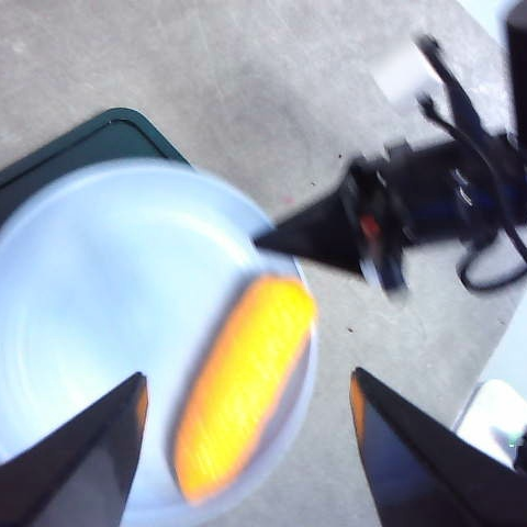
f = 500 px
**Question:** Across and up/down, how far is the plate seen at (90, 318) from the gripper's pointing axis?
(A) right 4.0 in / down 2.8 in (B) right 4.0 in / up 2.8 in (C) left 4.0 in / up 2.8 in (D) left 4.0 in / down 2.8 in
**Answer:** D

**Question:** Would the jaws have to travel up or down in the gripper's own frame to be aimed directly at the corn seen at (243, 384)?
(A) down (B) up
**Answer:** A

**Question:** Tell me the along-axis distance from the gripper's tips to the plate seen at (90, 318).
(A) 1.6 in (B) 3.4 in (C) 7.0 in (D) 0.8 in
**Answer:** C

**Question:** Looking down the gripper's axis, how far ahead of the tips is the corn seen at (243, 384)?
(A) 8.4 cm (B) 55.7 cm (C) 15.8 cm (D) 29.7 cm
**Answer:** C

